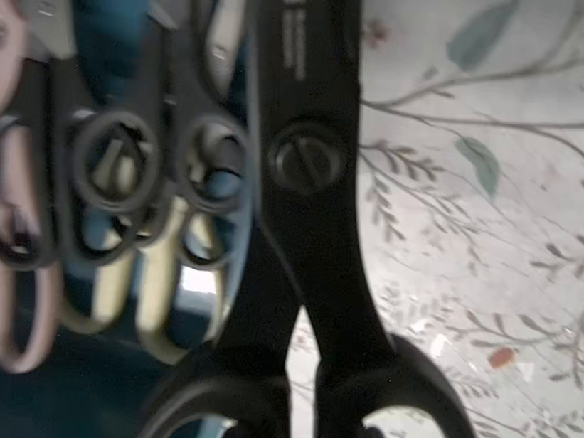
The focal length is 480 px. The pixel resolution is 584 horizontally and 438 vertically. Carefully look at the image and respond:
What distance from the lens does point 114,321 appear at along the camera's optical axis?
223 millimetres

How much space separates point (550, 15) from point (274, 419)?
159mm

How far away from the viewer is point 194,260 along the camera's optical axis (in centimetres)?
19.9

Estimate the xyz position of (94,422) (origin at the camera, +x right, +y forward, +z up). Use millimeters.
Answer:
(-84, 217, -81)

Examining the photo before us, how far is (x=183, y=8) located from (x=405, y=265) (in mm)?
130

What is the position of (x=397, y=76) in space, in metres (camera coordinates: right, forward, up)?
(0.041, 0.180, 0.052)

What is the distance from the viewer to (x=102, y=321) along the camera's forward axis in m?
0.217

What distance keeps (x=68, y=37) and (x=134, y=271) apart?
3.77 inches

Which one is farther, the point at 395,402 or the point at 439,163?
the point at 439,163

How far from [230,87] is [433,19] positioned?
80 mm

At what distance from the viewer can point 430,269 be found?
20.0 centimetres

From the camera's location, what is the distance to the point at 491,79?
17.4 cm

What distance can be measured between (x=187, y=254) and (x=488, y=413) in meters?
0.146

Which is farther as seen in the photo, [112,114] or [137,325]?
[137,325]

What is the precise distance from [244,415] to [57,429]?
0.165m

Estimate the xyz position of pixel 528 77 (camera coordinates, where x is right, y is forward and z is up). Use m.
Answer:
(0.088, 0.171, 0.049)

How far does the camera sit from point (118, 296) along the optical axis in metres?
0.212

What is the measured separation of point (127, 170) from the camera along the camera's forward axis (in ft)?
0.611

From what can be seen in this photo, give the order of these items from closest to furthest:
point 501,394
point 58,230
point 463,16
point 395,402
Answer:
point 395,402
point 463,16
point 58,230
point 501,394

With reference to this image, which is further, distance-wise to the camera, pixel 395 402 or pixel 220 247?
pixel 220 247

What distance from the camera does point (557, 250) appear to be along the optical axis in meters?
0.188

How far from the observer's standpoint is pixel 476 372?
0.210m

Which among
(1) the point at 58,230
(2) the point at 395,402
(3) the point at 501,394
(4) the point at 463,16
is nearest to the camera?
(2) the point at 395,402
